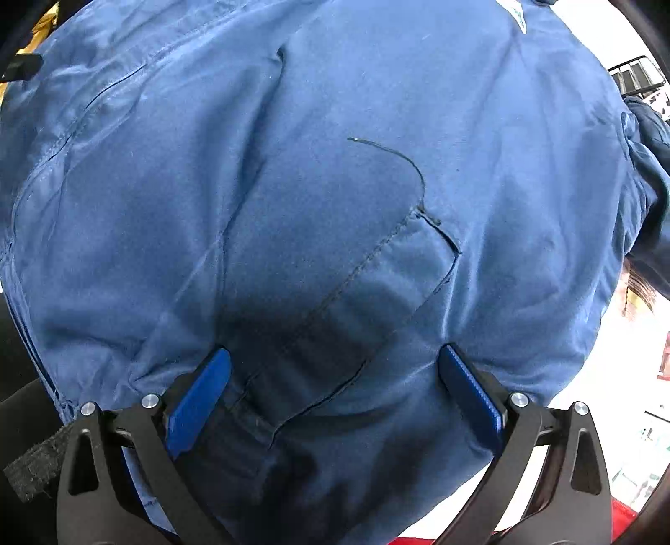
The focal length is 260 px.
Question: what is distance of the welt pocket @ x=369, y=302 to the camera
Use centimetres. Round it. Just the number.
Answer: 10

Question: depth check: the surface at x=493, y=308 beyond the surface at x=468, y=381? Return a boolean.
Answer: True

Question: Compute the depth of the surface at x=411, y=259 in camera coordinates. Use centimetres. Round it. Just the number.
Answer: 10

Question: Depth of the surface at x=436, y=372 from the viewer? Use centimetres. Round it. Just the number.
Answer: 11

